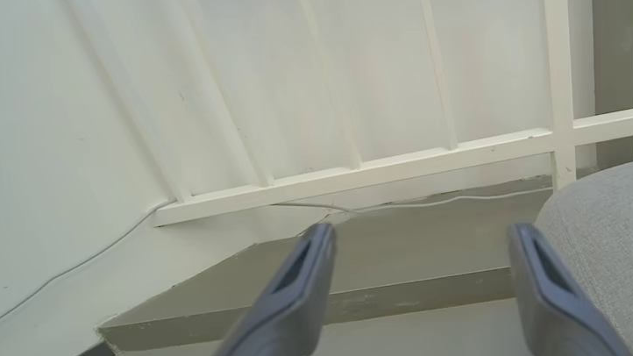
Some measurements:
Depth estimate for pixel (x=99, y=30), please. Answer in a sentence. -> Its depth is about 87.8 cm.
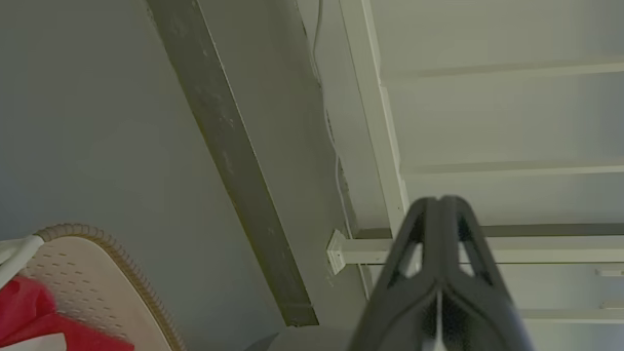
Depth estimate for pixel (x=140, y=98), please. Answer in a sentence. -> Its depth is about 71.1 cm.
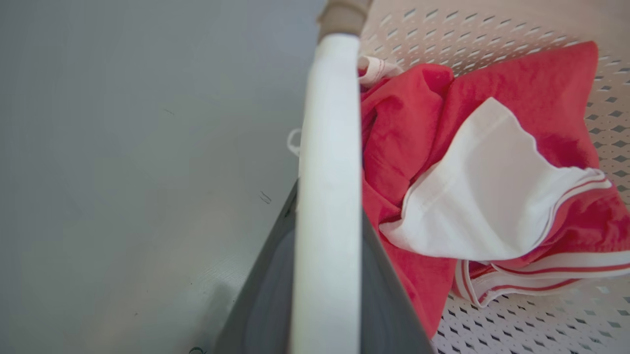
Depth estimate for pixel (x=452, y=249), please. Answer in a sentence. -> Its depth is about 14.2 cm.
